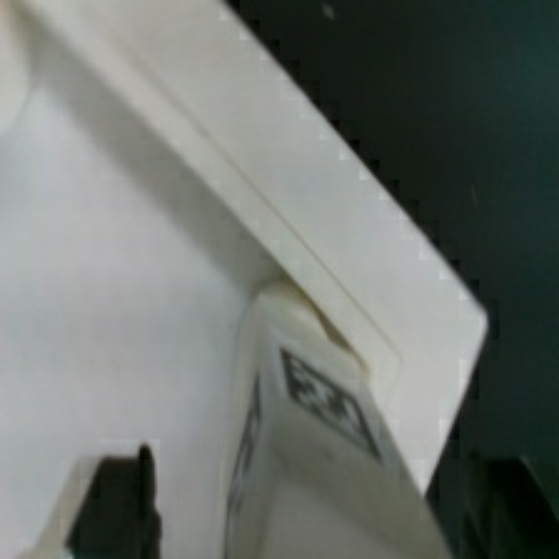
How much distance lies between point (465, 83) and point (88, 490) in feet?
0.458

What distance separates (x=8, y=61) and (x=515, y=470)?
0.488 ft

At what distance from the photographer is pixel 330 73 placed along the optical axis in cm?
14.0

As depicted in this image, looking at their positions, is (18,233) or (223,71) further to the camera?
(18,233)

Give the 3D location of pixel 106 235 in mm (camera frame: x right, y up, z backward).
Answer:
(-62, 8, -137)

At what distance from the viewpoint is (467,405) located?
0.156m

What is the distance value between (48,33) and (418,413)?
0.452ft

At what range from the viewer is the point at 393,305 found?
120mm

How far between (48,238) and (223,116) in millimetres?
70

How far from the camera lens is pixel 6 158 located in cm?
13.2

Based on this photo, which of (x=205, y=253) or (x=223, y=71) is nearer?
(x=223, y=71)

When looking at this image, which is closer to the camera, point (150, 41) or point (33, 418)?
point (150, 41)

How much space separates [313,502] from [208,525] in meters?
0.099

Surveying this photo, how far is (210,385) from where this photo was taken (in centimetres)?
14.5

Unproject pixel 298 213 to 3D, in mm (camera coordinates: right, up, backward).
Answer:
(4, 10, -116)

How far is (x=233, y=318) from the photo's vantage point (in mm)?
143

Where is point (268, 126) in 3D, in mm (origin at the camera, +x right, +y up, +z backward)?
(-4, 24, -113)

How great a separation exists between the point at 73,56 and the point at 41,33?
0.43 inches

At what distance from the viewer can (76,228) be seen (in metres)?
0.136

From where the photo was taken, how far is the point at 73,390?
0.141 meters

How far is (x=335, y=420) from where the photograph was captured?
8.5cm
